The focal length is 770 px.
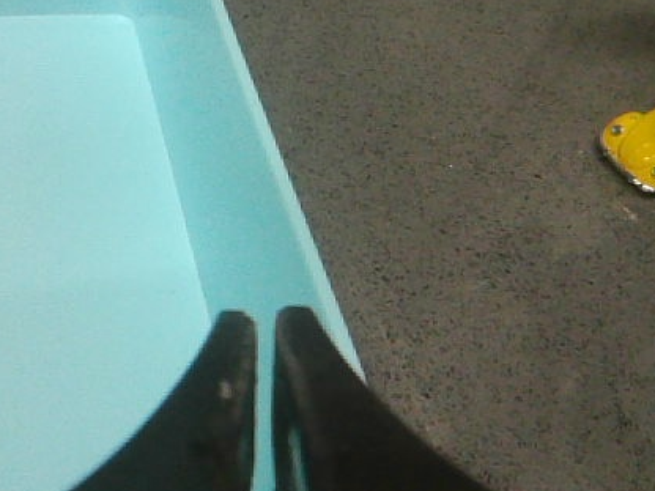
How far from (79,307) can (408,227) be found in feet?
0.519

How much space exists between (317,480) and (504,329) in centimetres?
29.3

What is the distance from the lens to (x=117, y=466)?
71 mm

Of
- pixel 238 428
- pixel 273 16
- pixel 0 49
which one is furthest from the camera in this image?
pixel 273 16

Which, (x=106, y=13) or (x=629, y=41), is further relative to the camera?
(x=629, y=41)

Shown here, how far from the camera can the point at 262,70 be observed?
42.0 centimetres

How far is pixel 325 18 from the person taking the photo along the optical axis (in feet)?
1.522

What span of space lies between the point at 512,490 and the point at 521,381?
1.87 inches

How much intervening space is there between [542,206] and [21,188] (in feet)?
0.832

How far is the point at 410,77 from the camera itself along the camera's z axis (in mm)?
446

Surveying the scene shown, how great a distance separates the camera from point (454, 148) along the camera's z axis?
16.46 inches

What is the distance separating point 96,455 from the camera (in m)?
0.272

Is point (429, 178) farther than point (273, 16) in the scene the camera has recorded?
No

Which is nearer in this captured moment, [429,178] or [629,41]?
[429,178]

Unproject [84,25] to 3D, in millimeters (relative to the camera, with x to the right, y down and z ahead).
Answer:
(-130, -117, 399)

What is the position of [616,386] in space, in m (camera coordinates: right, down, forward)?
(0.121, 0.059, 0.348)

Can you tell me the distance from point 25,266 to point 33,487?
0.288ft

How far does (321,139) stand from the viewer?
0.398 meters

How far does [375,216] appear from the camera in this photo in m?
0.375

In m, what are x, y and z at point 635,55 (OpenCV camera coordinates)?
(0.197, -0.123, 0.512)

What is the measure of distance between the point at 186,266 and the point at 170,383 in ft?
0.173

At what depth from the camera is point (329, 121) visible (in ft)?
1.339

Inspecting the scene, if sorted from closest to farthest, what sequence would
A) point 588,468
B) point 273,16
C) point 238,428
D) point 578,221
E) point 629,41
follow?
point 238,428 → point 588,468 → point 578,221 → point 273,16 → point 629,41
